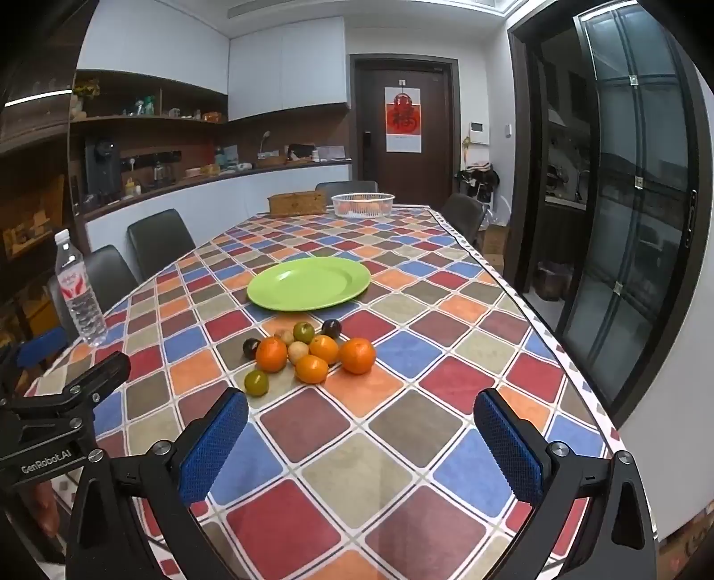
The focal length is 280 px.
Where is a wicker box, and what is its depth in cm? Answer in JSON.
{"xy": [303, 202], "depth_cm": 111.6}
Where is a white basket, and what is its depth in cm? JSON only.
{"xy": [348, 204], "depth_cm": 100.2}
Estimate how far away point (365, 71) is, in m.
1.865
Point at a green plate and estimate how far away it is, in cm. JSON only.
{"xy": [308, 283], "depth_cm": 49.4}
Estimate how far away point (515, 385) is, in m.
0.265
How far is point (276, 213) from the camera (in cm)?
113.1
